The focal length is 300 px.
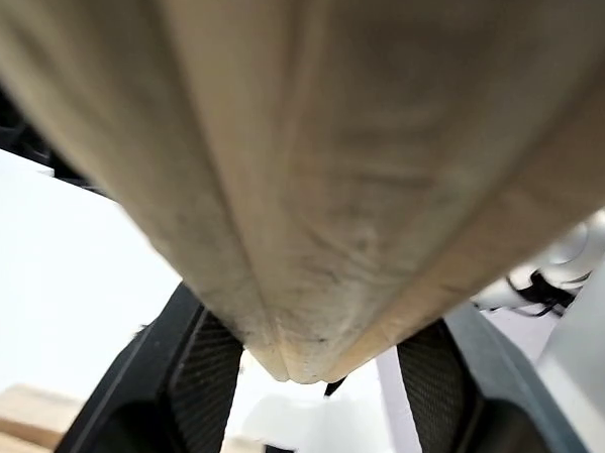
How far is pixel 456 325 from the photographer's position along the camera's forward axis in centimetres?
6.0

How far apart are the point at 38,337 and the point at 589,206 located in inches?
17.09

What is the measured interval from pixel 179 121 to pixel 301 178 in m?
0.02

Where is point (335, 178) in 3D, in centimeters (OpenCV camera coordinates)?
(0.5, -0.7, 4.2)

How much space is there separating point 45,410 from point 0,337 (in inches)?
4.62

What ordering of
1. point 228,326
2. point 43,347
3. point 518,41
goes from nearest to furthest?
point 518,41, point 228,326, point 43,347

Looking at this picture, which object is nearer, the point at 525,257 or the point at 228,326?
the point at 525,257

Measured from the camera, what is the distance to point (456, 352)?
56 millimetres

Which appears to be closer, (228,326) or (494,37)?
(494,37)

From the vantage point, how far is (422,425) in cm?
6.8

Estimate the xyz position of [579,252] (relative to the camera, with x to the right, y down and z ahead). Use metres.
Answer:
(0.240, 0.023, 0.260)

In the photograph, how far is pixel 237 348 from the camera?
75mm

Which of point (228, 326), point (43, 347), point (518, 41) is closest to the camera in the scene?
point (518, 41)

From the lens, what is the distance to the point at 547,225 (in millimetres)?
42

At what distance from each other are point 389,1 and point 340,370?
0.10 m

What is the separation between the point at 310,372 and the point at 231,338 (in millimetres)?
40

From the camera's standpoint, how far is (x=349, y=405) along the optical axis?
0.39 metres

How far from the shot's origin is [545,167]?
0.04 m

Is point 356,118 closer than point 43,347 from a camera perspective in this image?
Yes

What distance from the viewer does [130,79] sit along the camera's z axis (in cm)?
4.1

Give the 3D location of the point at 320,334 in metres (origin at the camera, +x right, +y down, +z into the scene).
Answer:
(0.004, 0.025, 0.069)

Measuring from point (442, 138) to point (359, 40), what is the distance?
16 millimetres

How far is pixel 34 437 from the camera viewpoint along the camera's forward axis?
8.58 inches
